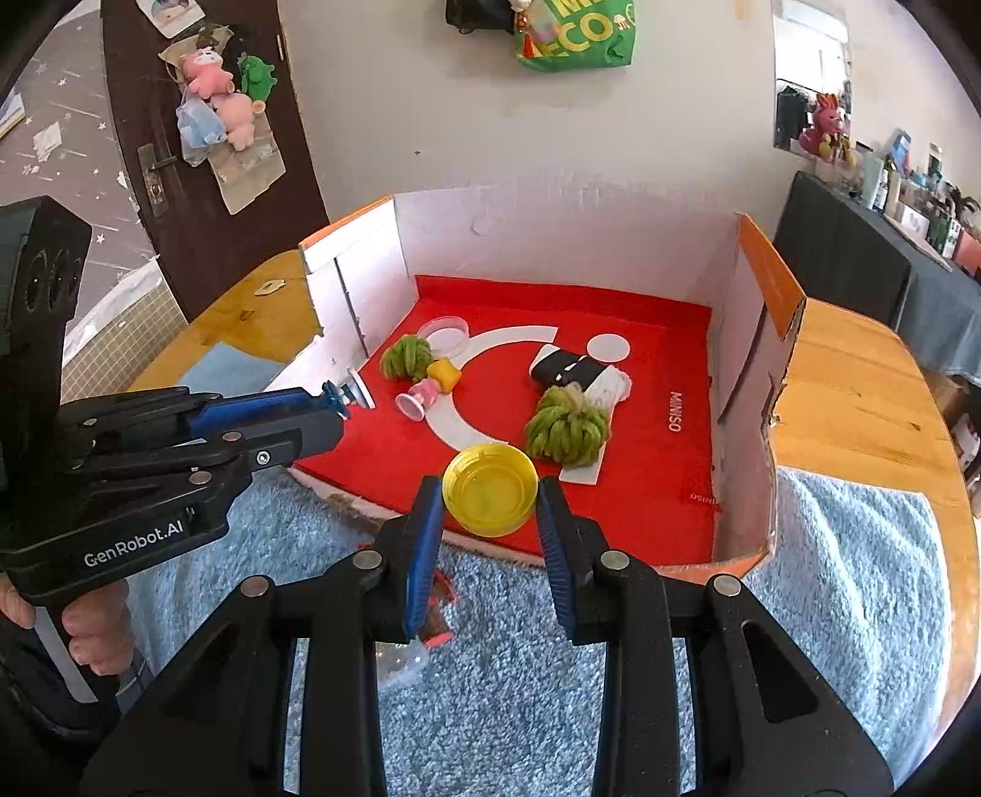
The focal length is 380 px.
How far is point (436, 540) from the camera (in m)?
0.097
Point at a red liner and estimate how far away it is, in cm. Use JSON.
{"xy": [644, 466], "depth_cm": 19.1}
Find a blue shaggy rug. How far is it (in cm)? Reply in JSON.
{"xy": [509, 693], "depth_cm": 12.4}
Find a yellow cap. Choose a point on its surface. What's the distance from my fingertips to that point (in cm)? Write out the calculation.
Where the fingertips would meet: at (490, 496), depth ≈ 12.9 cm
Yellow cap: at (491, 489), depth ≈ 12.1 cm
Ahead = object depth - fingertip depth = 12.1 - 12.9 = -0.8 cm
Right of the fingertips ≈ 0.0 cm
Down from the fingertips ≈ -0.4 cm
Straight-line distance = √(ahead² + right² + down²) = √((-0.8)² + 0.0² + (-0.4)²) = 0.9 cm
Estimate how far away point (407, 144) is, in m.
1.171
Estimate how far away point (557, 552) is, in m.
0.089
